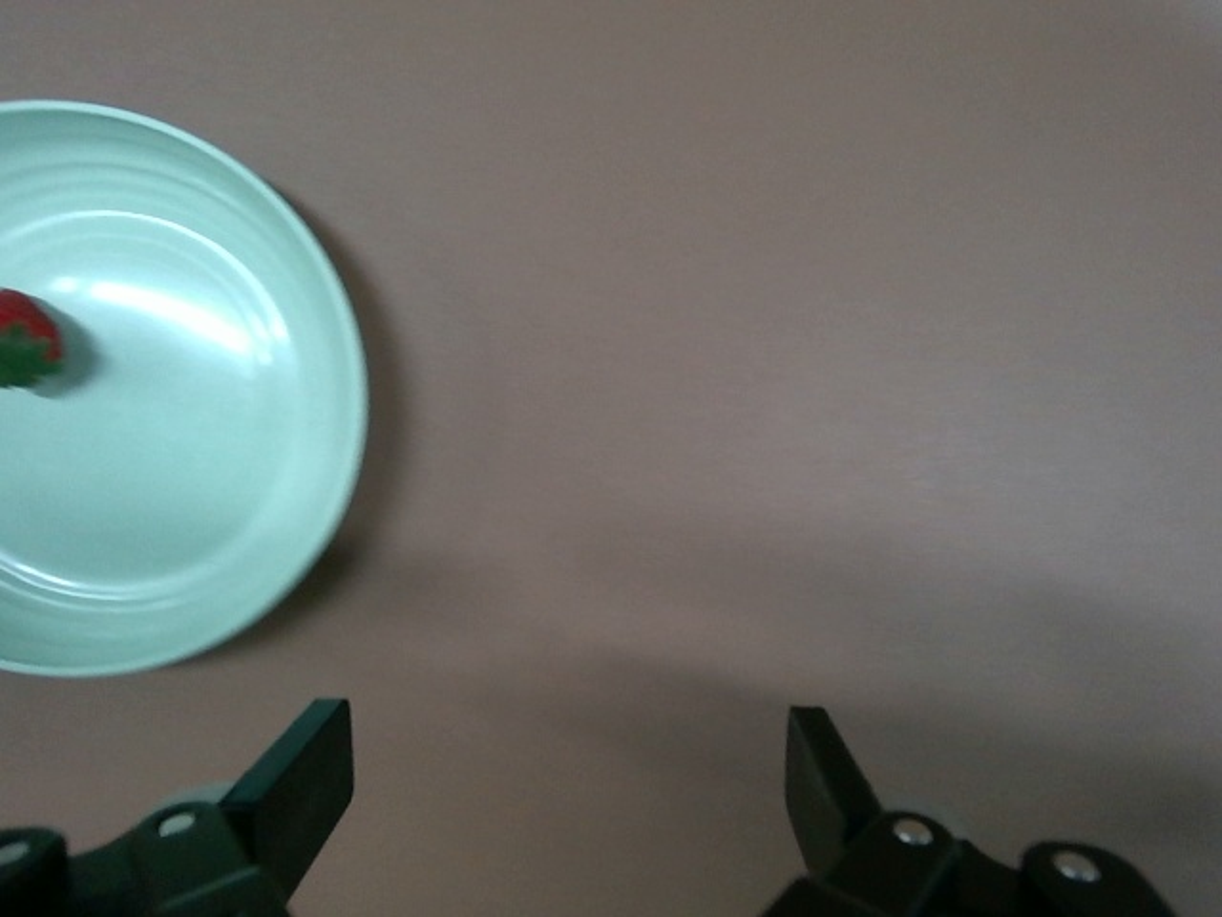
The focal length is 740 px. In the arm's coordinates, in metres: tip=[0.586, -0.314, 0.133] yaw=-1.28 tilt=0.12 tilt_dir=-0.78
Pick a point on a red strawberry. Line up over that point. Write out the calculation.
Red strawberry: pixel (31, 348)
Spot straight below the gripper: (557, 610)
Gap right in the picture ≈ -0.179 m
Gap up in the picture ≈ 0.104 m
Picture right, in the arm's axes = (cos(yaw), sin(yaw)) = (cos(-1.28), sin(-1.28)) = (0.287, -0.958)
Picture up, in the arm's axes = (-sin(yaw), cos(yaw)) = (0.958, 0.287)
Move = gap right · picture right + gap up · picture up = -0.179 · (0.287, -0.958) + 0.104 · (0.958, 0.287) = (0.048, 0.201) m
New position = tip + move = (0.586, -0.314) + (0.048, 0.201) = (0.634, -0.113) m
Length of the move = √(0.048² + 0.201²) = 0.207 m
Already lined up (within 0.02 m)? 0.207 ≥ 0.02, so no
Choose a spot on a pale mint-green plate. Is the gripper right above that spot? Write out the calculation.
Pale mint-green plate: pixel (180, 469)
Spot straight below the gripper: (557, 610)
Gap right in the picture ≈ -0.142 m
Gap up in the picture ≈ 0.060 m
Picture right, in the arm's axes = (cos(yaw), sin(yaw)) = (cos(-1.28), sin(-1.28)) = (0.287, -0.958)
Picture up, in the arm's axes = (-sin(yaw), cos(yaw)) = (0.958, 0.287)
Move = gap right · picture right + gap up · picture up = -0.142 · (0.287, -0.958) + 0.060 · (0.958, 0.287) = (0.017, 0.153) m
New position = tip + move = (0.586, -0.314) + (0.017, 0.153) = (0.603, -0.161) m
Length of the move = √(0.017² + 0.153²) = 0.154 m
Lined up (within 0.02 m)? 0.154 ≥ 0.02, so no
